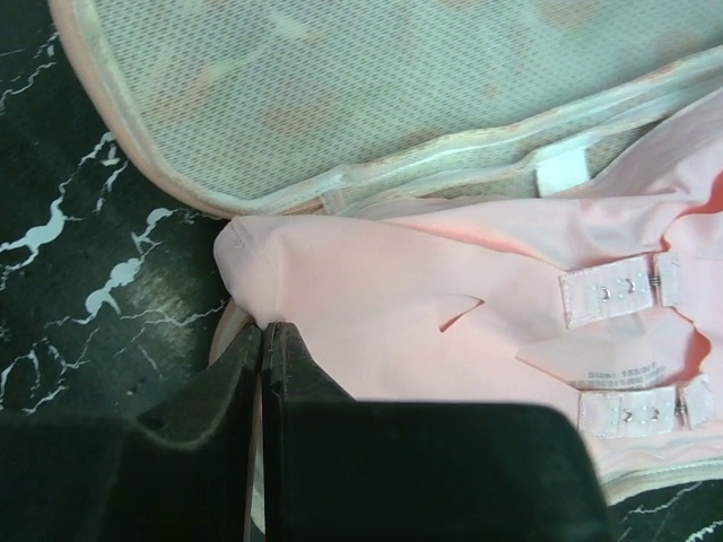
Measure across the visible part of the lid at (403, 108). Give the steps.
Actual size: about 21.9 cm
Edge pixels: (98, 108), (677, 108)
Apparent size = 677 - 98 = 579 px
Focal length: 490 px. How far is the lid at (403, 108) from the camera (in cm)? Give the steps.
Distance from the camera = focal length * actual size / apparent size = 490 * 21.9 / 579 = 18.5 cm
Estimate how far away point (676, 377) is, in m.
0.185
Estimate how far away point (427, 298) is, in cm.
17.4
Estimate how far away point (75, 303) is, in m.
0.194
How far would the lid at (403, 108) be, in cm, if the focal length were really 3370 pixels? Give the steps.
Distance from the camera = focal length * actual size / apparent size = 3370 * 21.9 / 579 = 127.5 cm
